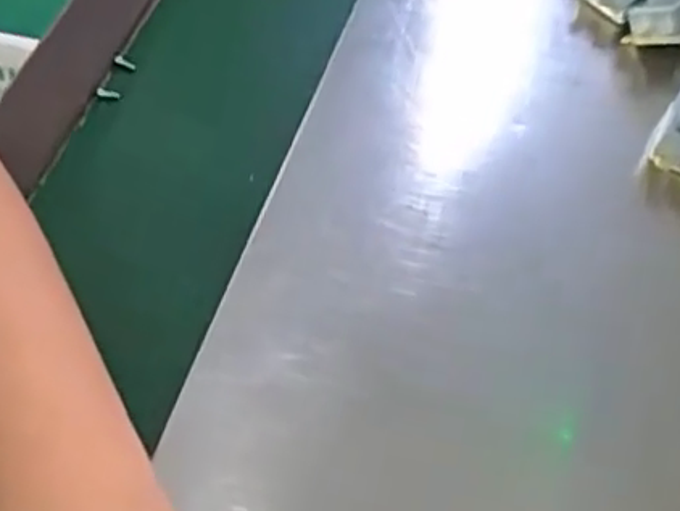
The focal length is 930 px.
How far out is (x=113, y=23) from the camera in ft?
1.705

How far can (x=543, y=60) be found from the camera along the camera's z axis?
1.460 feet

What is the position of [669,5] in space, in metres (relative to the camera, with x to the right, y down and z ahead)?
(0.151, -0.114, 0.438)

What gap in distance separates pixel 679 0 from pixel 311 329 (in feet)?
0.777

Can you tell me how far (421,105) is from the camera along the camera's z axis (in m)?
0.448

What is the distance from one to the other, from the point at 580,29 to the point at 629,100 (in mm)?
52

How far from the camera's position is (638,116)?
428 millimetres

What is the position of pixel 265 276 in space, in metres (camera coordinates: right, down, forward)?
(-0.030, 0.008, 0.370)

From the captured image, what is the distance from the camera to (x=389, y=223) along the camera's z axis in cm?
40.5

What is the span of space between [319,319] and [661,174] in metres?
0.168

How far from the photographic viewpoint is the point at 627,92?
440mm

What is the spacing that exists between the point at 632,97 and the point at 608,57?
2.6 cm

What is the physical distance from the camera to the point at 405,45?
450 millimetres

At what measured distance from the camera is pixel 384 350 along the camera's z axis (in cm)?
35.6

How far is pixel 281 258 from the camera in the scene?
38.5 cm

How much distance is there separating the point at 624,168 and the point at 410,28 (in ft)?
0.398

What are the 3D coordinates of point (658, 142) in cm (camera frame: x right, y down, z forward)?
(13.8, -4.9, 41.3)
